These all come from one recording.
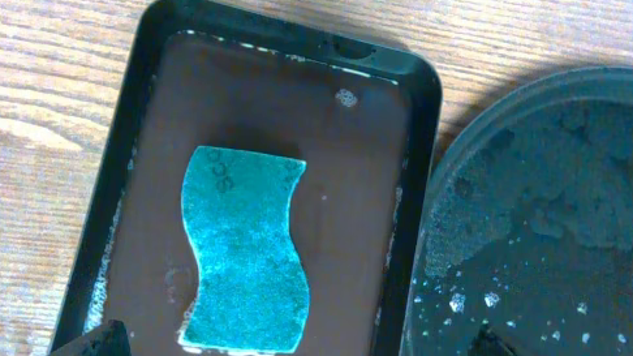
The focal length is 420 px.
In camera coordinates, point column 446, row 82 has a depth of 12.4 inches.
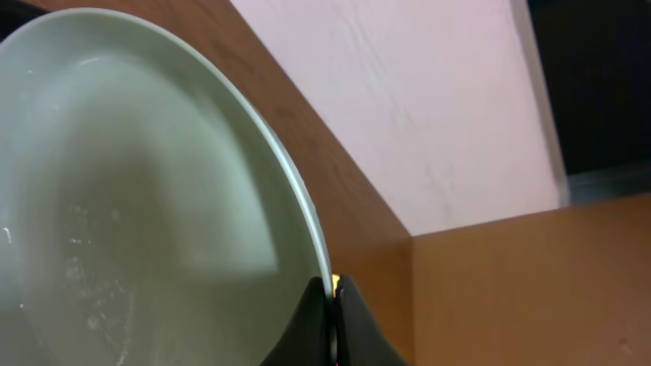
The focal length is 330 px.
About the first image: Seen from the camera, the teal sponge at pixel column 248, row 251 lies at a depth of 9.6 inches.
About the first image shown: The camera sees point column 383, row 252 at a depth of 11.0 inches.
